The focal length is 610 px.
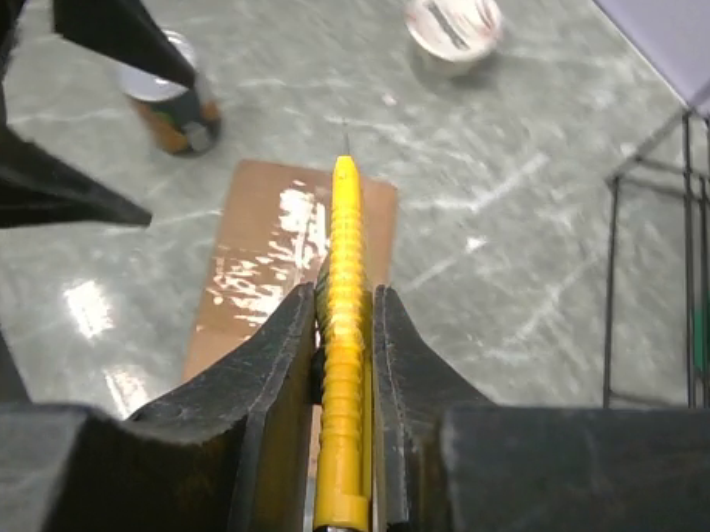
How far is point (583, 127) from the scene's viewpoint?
624 millimetres

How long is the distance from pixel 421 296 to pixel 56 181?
0.369 metres

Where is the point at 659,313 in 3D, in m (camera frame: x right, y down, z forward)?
(0.287, 0.044, 0.569)

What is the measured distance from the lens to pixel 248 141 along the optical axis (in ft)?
2.021

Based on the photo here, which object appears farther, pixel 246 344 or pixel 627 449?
pixel 246 344

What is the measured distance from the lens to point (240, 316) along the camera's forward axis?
33.9 cm

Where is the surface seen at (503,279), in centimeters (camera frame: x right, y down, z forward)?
(14.1, 1.2, 57.7)

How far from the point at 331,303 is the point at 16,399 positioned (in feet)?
1.694

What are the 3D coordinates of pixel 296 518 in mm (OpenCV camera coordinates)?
(-9, 40, 99)

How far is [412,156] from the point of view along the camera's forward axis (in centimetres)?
61.3

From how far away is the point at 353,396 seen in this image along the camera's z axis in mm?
113

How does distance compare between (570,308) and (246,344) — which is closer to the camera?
(246,344)

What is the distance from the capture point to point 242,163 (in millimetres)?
367

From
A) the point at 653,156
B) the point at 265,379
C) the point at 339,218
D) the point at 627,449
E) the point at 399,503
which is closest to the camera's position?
the point at 627,449

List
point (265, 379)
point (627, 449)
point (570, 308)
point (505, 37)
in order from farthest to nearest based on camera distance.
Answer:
point (505, 37), point (570, 308), point (265, 379), point (627, 449)

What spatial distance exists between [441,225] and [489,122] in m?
0.127

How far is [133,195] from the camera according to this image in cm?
59.9

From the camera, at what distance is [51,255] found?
58.1 cm

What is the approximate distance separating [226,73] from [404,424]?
62.7 centimetres

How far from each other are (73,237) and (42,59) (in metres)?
0.214

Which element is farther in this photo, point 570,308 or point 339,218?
point 570,308

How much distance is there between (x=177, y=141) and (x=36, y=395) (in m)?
0.259

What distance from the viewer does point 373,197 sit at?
1.200 ft
